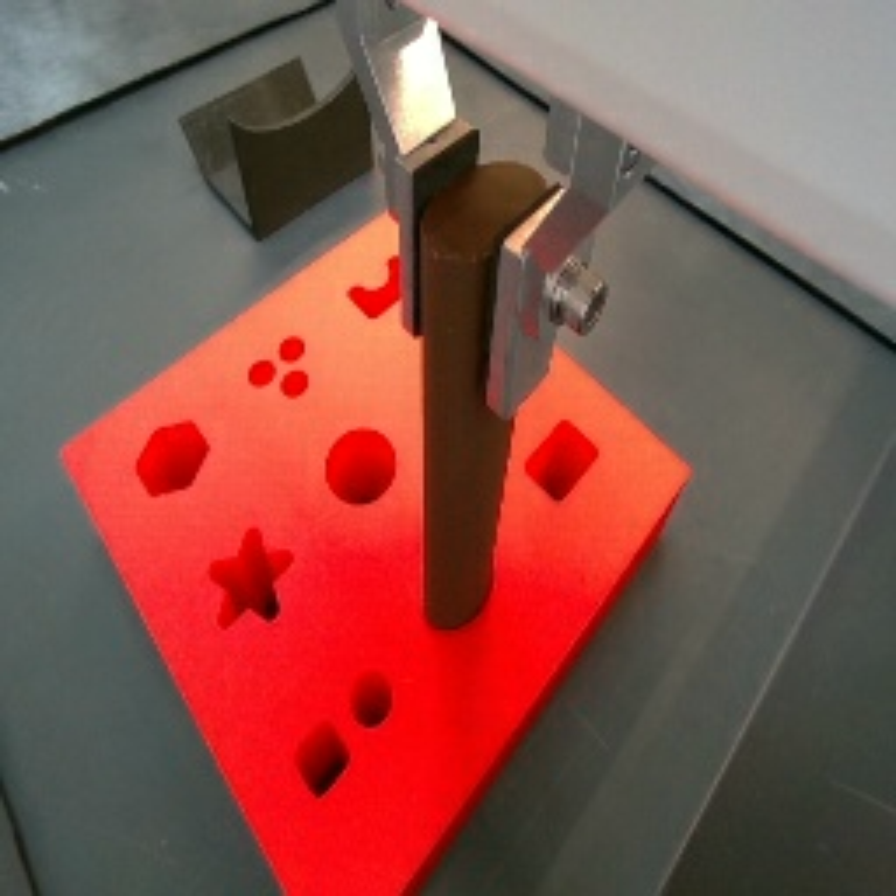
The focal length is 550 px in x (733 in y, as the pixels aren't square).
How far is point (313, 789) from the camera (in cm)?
22.4
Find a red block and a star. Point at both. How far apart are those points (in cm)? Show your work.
Red block: at (271, 561), depth ≈ 25.2 cm
Star: at (246, 579), depth ≈ 25.8 cm
Offset in the image plane ≈ 1.5 cm
Depth offset = 25.8 − 25.2 = 0.6 cm
Distance = √(offset in the image plane² + depth offset²) = √(1.5² + 0.6²) = 1.6 cm
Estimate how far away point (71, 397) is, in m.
0.352
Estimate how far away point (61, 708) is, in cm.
26.3
